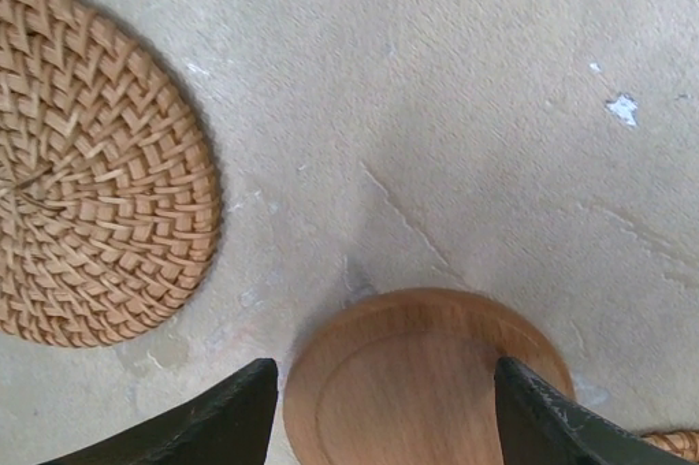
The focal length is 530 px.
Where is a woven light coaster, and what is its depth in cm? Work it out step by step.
Location: (96, 193)
Endpoints: (95, 12), (95, 345)
Size in the image = 345 − 12 = 333 px
True size ≈ 9.0 cm
Depth = focal length × true size ÷ size in the image = 530 × 9.0 ÷ 333 = 14.3 cm
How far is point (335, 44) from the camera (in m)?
0.123
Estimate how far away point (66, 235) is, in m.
0.141
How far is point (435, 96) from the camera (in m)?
0.127
